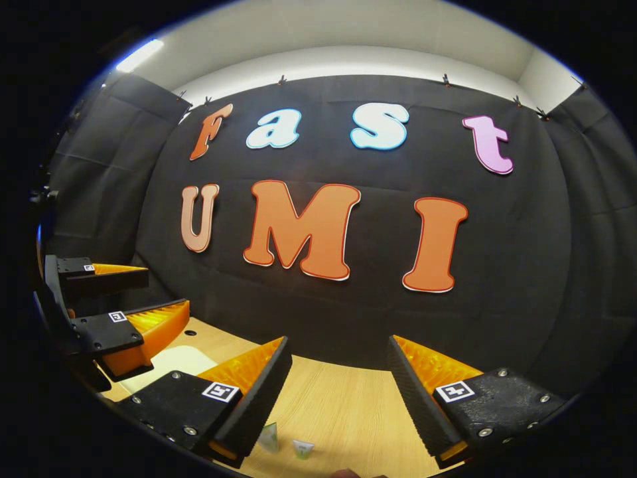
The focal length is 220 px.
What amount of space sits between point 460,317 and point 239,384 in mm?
639

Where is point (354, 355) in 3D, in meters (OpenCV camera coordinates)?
(0.109, 0.426, 0.588)

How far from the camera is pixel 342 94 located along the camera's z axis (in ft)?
2.037

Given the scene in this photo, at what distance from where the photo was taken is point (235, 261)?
0.712m

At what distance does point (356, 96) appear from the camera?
602mm

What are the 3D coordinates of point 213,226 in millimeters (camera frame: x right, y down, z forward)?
(-405, -58, 749)

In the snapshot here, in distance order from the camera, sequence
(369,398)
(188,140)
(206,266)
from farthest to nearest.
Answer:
(188,140)
(206,266)
(369,398)

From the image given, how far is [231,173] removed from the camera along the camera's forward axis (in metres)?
0.735

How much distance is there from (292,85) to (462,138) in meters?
0.723

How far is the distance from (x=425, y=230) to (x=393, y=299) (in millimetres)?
238

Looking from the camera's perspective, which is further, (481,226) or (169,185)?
(169,185)

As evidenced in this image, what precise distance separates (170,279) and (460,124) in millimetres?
1410

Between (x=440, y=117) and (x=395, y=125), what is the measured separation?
166 mm

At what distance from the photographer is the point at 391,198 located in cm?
56.1

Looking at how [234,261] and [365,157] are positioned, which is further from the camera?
[234,261]

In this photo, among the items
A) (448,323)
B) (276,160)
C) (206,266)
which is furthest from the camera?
(206,266)

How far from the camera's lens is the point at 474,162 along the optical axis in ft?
1.580

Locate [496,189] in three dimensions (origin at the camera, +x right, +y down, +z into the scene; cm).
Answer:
(53.0, -17.8, 46.0)

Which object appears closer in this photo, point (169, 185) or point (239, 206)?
point (239, 206)

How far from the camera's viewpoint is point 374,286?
0.570m

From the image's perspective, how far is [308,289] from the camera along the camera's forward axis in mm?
630

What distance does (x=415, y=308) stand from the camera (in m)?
0.533

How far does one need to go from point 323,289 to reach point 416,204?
1.260 ft
